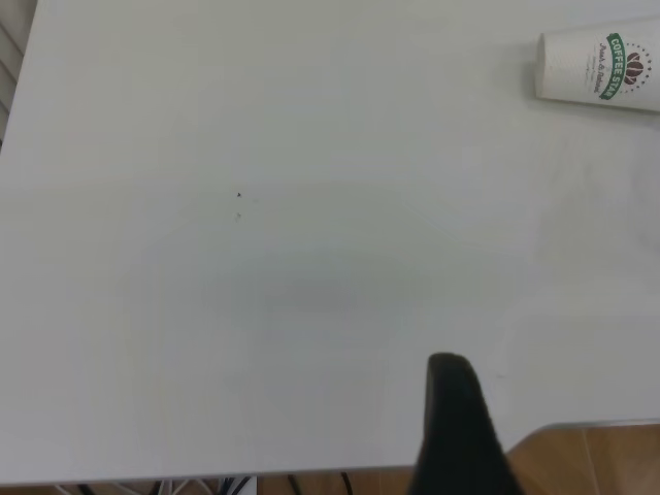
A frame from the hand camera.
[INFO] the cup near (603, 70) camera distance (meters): 0.538
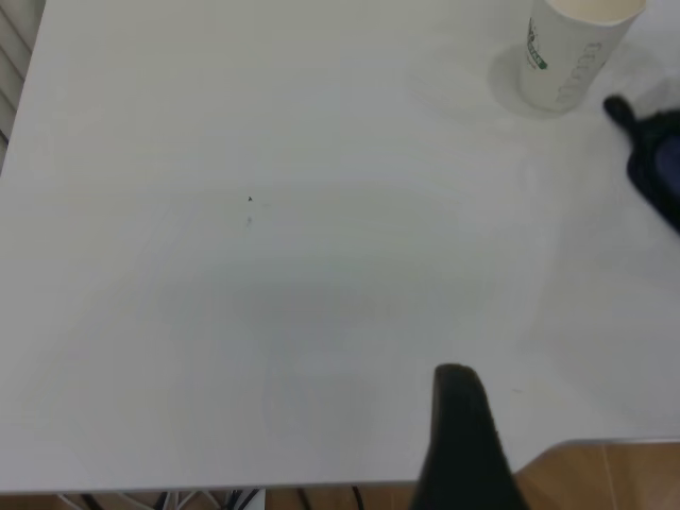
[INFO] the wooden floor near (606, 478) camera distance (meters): 1.207
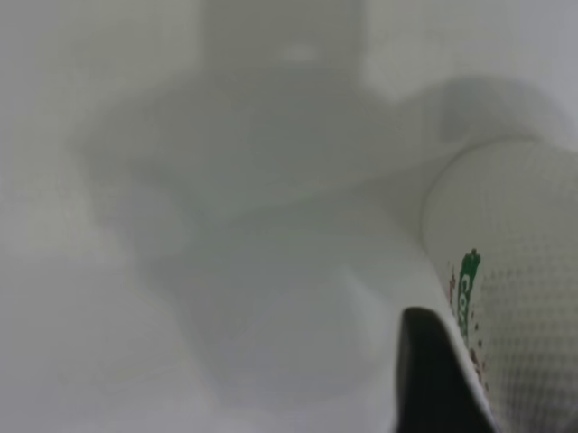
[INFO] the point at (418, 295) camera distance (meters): 0.229
